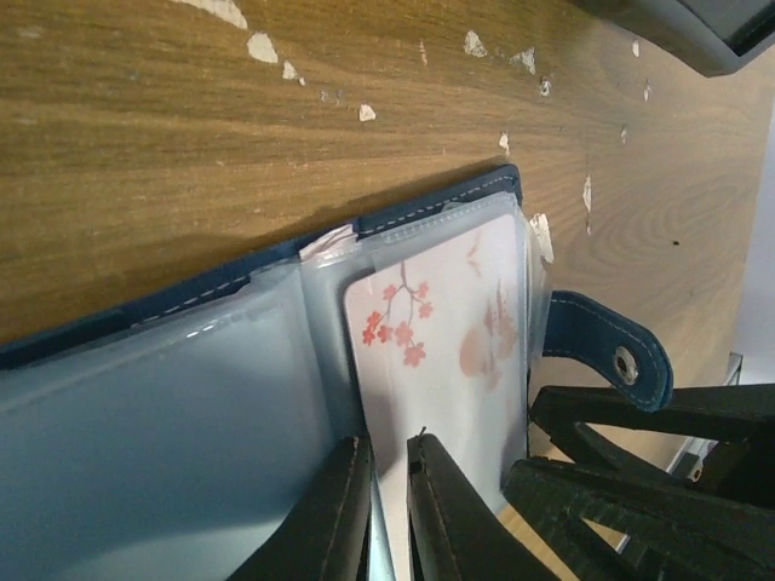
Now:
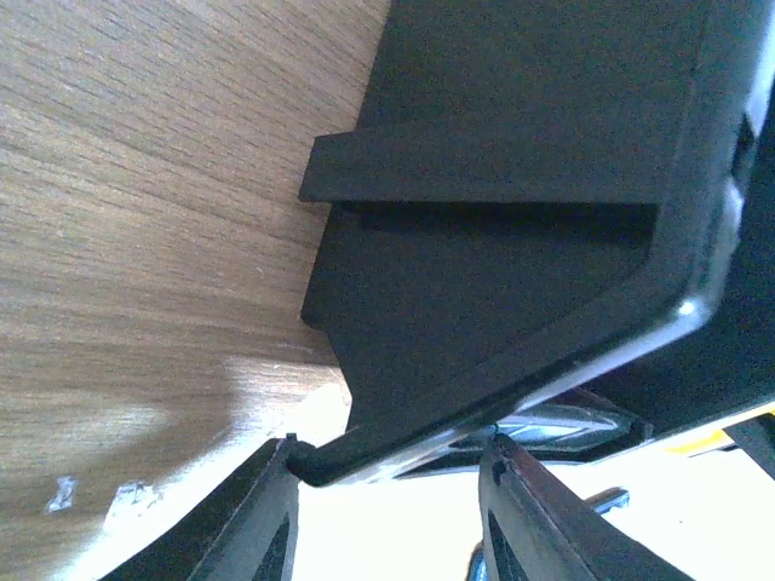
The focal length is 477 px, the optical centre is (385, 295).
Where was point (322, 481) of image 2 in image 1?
moved
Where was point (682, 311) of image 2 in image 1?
moved
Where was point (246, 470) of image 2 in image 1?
on the gripper
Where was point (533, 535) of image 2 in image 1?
on the gripper
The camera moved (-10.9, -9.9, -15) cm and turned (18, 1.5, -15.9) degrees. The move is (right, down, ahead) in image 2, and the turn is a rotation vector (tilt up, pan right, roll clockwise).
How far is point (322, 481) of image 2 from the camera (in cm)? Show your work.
In image 1: it moved, so can't triangulate
Depth by eye ≈ 7.7 cm
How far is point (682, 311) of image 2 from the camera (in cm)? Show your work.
In image 1: it moved, so can't triangulate
Depth by eye ≈ 4.6 cm
